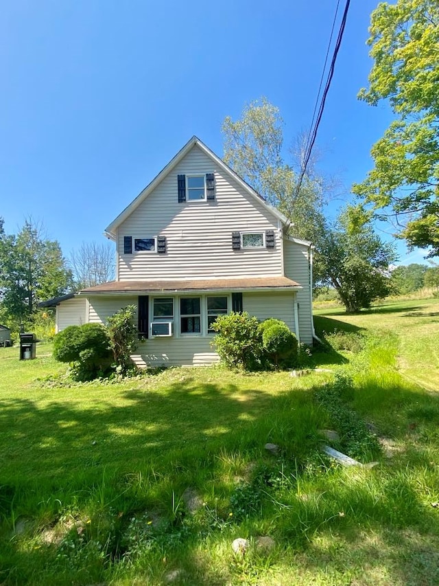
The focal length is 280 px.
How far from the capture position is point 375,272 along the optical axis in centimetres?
2206

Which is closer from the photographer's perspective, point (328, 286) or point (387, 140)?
point (387, 140)

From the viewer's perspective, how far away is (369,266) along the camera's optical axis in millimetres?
21578

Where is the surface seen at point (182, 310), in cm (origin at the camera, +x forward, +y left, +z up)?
(1033, 140, -67)

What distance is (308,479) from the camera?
9.64 feet

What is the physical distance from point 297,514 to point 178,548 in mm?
1020

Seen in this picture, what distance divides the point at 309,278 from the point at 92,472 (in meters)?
10.4

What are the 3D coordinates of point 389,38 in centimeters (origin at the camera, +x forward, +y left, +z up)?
(1345, -831, 1237)

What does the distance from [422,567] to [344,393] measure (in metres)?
3.90

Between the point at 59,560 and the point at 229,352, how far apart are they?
7.01m

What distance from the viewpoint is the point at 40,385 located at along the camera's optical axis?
8445 mm

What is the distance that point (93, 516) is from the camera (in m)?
2.55

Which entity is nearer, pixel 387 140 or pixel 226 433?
pixel 226 433

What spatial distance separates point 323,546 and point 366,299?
77.8ft

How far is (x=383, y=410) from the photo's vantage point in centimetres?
471

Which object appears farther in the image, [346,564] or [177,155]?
[177,155]

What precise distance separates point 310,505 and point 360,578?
639mm

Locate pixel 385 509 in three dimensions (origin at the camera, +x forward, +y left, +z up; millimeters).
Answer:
(2398, -1440, -1878)

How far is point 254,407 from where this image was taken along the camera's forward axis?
5676 mm

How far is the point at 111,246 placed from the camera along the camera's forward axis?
3303 centimetres

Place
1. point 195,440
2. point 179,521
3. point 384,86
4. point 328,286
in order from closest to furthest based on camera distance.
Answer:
1. point 179,521
2. point 195,440
3. point 384,86
4. point 328,286

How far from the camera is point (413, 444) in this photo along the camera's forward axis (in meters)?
3.54

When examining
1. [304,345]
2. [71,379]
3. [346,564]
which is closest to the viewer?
[346,564]
